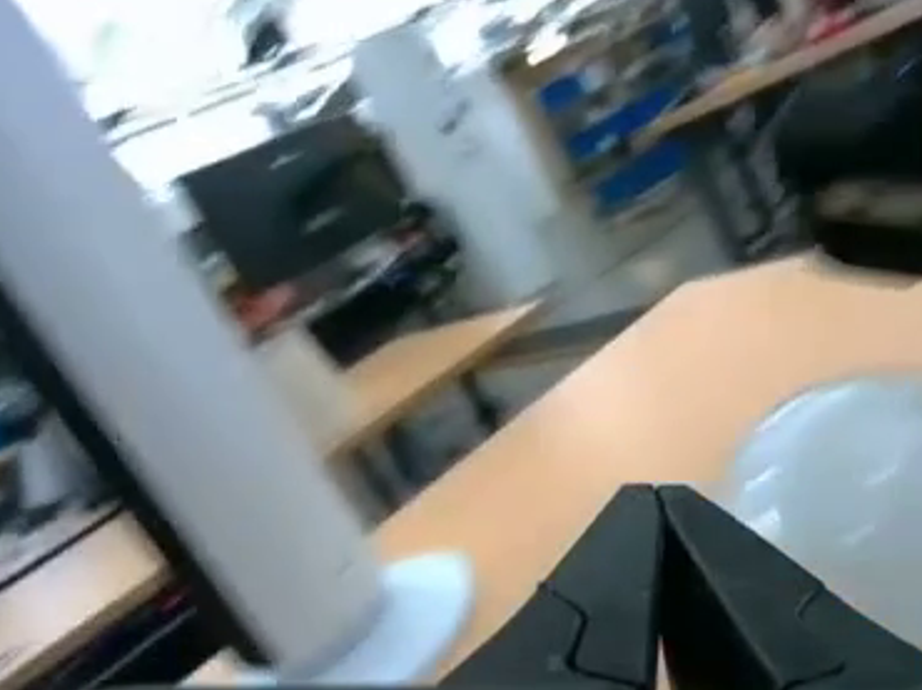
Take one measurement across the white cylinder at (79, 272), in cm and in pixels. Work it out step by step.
True span: about 12.4 cm
Edge pixels: (23, 313), (157, 218)
Apparent span = sqrt((157 - 23)^2 + (313 - 218)^2) = 164 px
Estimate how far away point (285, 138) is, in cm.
252.8
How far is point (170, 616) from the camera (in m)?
1.43
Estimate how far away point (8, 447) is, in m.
2.39
